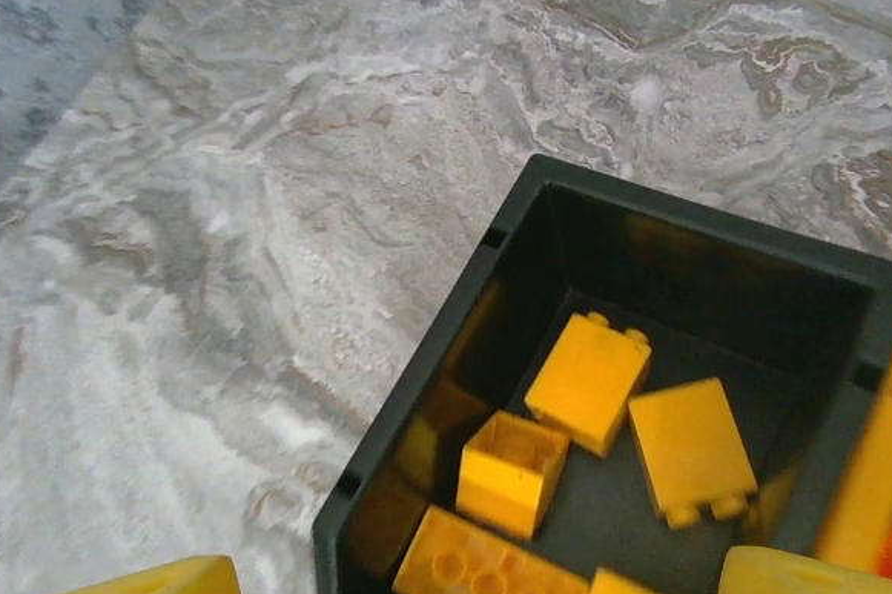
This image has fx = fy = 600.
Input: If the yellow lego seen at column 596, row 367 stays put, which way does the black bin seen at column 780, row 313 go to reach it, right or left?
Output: left
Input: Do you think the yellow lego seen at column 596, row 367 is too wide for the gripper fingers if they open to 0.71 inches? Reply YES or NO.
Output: YES.
